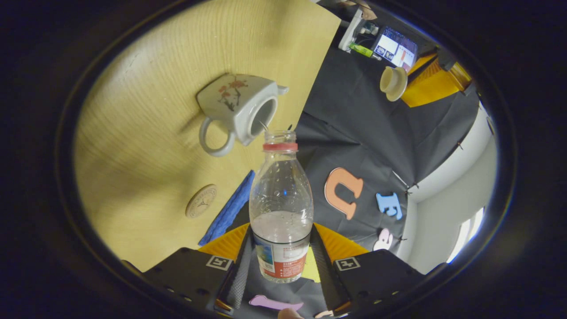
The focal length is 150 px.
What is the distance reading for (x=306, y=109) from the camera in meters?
0.800

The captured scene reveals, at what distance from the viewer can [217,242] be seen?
0.317 feet

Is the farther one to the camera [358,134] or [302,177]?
[358,134]

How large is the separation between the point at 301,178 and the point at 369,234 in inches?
33.91

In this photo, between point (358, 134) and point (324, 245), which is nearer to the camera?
point (324, 245)

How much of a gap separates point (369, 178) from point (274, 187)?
84.1 centimetres

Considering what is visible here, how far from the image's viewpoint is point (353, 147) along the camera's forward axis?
766 mm

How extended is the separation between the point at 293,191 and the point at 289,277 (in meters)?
0.111

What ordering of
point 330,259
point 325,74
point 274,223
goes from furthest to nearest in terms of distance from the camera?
point 325,74
point 274,223
point 330,259

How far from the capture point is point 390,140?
30.81 inches

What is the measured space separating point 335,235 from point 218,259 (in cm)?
9.5

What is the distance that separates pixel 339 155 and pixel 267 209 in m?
0.735

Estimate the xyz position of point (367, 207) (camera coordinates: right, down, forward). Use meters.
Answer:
(0.492, 0.220, 0.713)

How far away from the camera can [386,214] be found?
0.709 meters

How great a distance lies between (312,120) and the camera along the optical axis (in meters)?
0.774

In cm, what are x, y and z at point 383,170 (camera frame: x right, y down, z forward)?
(64.0, -2.1, 75.8)

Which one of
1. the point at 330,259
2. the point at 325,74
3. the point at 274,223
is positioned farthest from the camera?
the point at 325,74

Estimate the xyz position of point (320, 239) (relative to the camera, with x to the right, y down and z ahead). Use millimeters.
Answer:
(32, 62, 105)

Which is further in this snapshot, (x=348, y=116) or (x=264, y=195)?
(x=348, y=116)

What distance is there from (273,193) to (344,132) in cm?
83.6

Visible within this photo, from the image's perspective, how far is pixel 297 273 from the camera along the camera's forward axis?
122 millimetres

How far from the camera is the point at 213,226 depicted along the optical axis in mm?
400

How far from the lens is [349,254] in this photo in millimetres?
79
